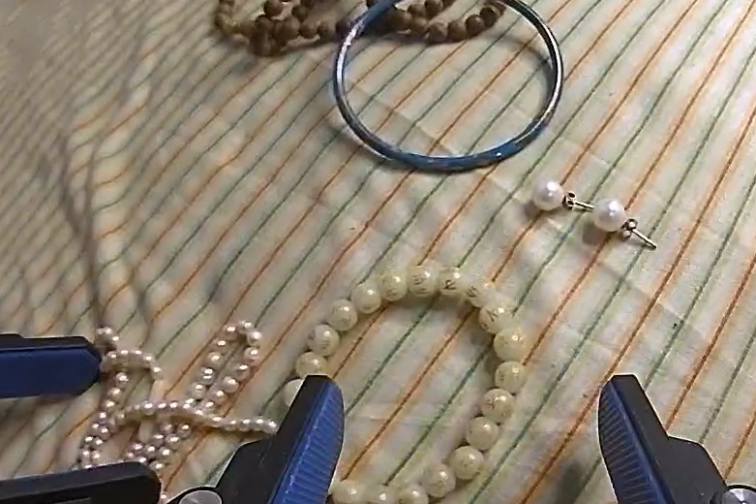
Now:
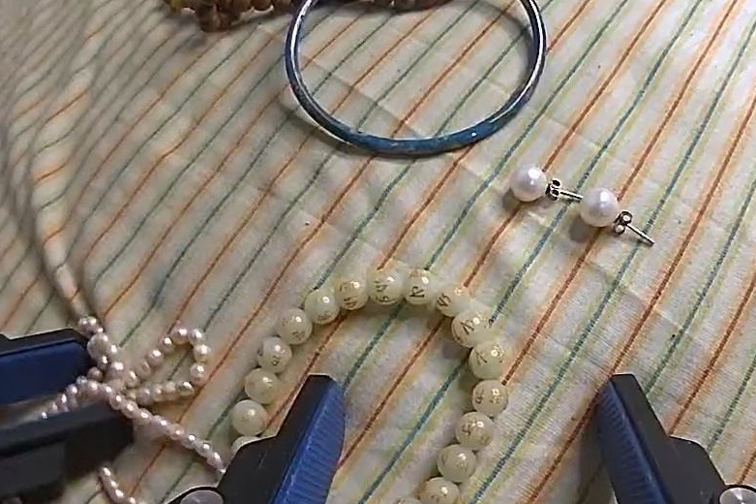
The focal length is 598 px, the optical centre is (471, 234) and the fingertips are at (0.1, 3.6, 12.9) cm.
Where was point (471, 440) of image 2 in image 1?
[495, 413]
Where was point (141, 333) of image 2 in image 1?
[198, 323]
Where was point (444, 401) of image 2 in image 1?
[471, 380]
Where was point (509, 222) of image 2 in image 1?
[531, 228]
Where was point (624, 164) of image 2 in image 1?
[631, 179]
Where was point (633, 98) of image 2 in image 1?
[640, 122]
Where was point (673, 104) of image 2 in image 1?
[675, 127]
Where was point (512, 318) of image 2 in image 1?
[532, 308]
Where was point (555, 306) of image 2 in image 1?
[569, 298]
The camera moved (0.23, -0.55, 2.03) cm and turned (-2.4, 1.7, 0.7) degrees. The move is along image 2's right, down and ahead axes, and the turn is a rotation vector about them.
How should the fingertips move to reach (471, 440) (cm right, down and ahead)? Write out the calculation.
Match in image 1: (495, 413)
Lens distortion: small
With the camera's turn undone = (495, 413) rotated by (2.4, -1.7, -0.7) degrees = (479, 386)
Parallax in y = 386 − 440 = -54 px
Pixels from centre = 386 − 234 = 152 px
Depth = (focal length × move down − pixels from centre × move ahead) / parallax = (598 × (-0.55) − 152 × 2.03) / (-54) = (-328.9 − 308.56) / (-54) = -637.46 / (-54) = 11.8 cm
Right of the camera = (x − centre x) × depth / focal length = (471 − 471) × 11.8 / 598 = 0.0 cm
Down from the camera = (y − centre y) × depth / focal length = (440 − 234) × 11.8 / 598 = 4.1 cm
From the fingertips = (right, down, depth) − fingertips = (0.0, 4.1, 11.8) − (0.1, 3.6, 12.9) = (-0.1, 0.5, -1.1) cm
Between the fingers? yes
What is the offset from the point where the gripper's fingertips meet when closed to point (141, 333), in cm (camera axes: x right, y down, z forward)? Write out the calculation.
Match in image 1: (198, 323)
Lens distortion: too large to triangulate
Depth by eye ≈ 13.0 cm
Right of the camera ≈ -8.1 cm
Down from the camera ≈ 2.4 cm
From the fingertips = (right, down, depth) − fingertips = (-8.1, 2.4, 13.0) − (0.1, 3.6, 12.9) = (-8.2, -1.2, 0.1) cm
Between the fingers? no
